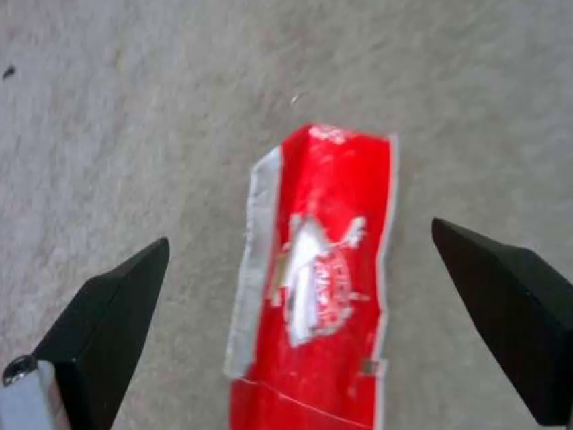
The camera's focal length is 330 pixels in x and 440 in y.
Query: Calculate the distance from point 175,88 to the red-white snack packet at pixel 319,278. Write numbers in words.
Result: Sixteen centimetres.
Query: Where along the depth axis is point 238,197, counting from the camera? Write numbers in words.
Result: Twenty-two centimetres.
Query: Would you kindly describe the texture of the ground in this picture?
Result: The ground looks rough and mottled, with small specks scattered over it.
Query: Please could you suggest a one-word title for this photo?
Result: Litter
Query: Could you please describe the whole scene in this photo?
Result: A shiny red wrapper with pale edges lies on a rough grey surface that looks like concrete. Two black gripper fingers reach in from the left and right sides of the view. The picture is somewhat blurry.
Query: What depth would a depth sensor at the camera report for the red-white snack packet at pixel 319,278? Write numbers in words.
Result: Eighteen centimetres.
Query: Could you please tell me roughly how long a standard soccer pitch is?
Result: About 100 to 110 metres
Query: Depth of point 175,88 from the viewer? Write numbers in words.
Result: Twenty-five centimetres.
